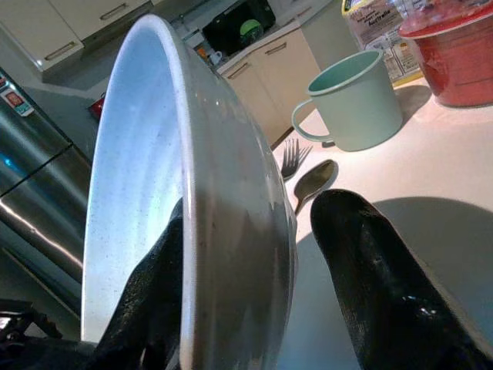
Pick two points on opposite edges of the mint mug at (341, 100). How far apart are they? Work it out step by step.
Physical size ~ 10.4 cm
Edges: (330, 66), (357, 150)
Size in pixels = sqrt((357 - 330)**2 + (150 - 66)**2) = 88 px
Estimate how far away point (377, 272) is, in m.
0.06
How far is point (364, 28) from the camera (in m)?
0.38
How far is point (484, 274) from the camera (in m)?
0.16
